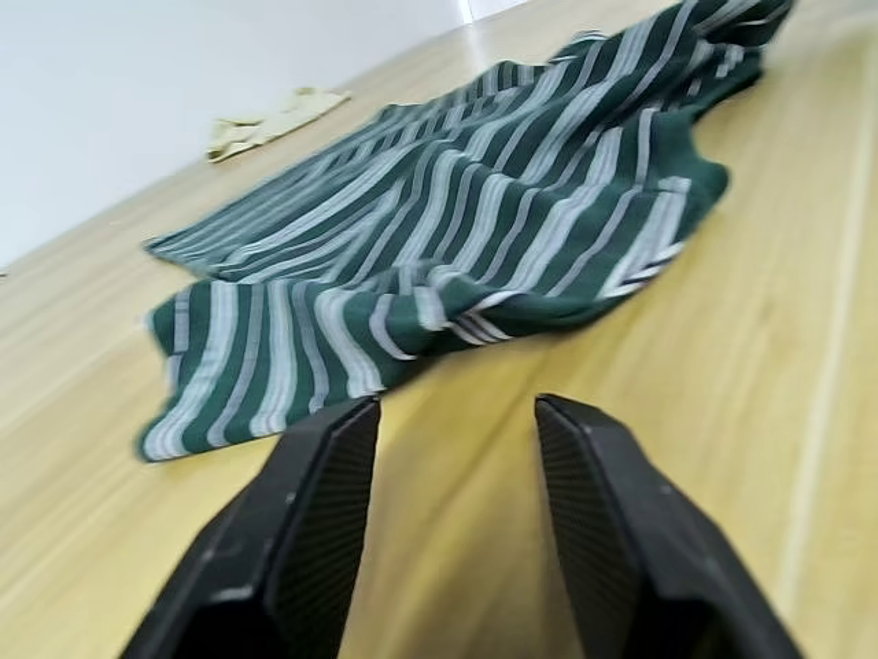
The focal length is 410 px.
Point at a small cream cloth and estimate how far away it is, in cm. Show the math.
Location: (233, 136)
Endpoints: (210, 143), (338, 93)
Span in pixels = sqrt((338 - 210)^2 + (143 - 93)^2) = 137 px
Actual span ≈ 19.7 cm
Depth = focal length * actual span / span in pixels = 410 * 19.7 / 137 = 59.0 cm
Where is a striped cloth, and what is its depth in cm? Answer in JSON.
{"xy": [495, 212], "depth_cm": 18.0}
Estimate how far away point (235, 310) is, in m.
0.181
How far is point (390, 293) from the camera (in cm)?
15.8
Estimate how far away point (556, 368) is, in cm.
12.7
